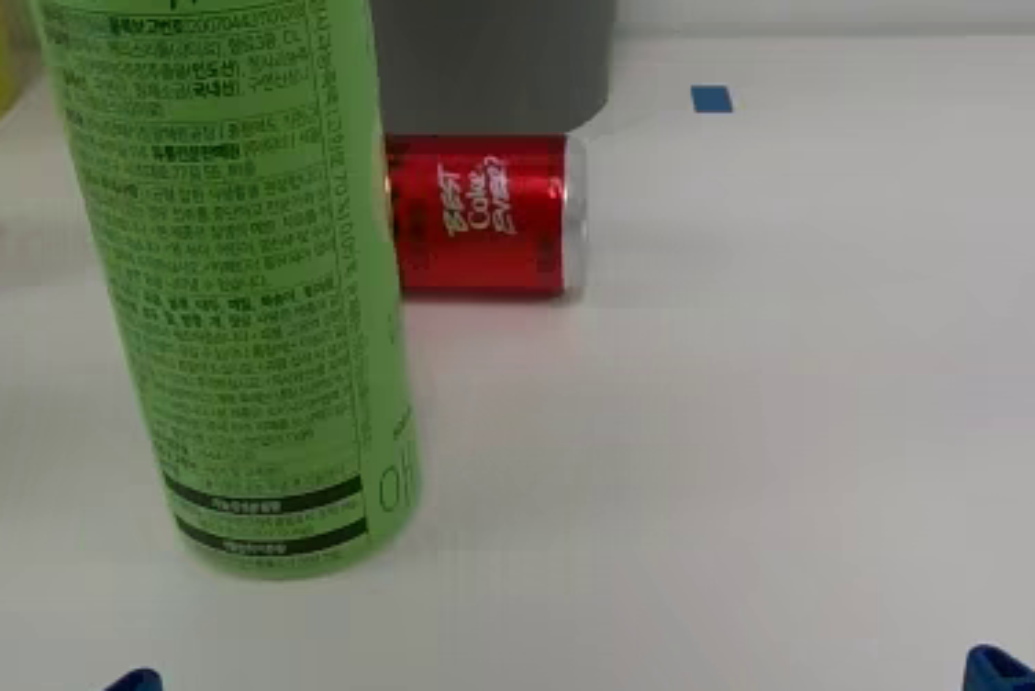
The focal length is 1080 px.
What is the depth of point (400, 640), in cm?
24.8
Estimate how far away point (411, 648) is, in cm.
24.5
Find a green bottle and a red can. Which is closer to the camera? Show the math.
Green bottle: at (218, 86), depth ≈ 19.1 cm
Red can: at (485, 216), depth ≈ 34.7 cm
Compare the depths: 19.1 < 34.7
Closer to the camera: green bottle
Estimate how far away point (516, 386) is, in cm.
33.2
